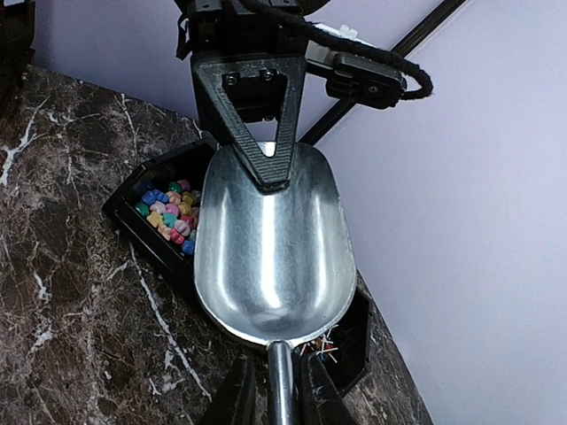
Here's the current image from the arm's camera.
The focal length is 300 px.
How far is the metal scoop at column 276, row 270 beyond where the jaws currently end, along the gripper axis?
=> Approximately 4.5 cm
